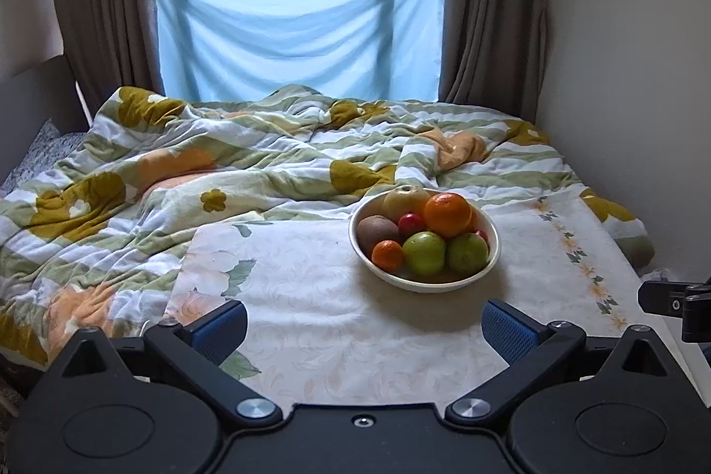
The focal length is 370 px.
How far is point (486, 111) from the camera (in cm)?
140.4
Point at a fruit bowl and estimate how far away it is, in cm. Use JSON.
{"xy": [446, 281], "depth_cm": 43.2}
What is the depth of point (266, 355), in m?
0.355
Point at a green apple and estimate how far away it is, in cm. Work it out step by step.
Position in the image: (424, 248)
Edges: (404, 253), (444, 253)
Size in pixels = 444 − 404 = 40 px
True size ≈ 4.8 cm
Depth = focal length × true size / size in pixels = 370 × 4.8 / 40 = 44.4 cm
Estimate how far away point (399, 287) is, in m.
0.435
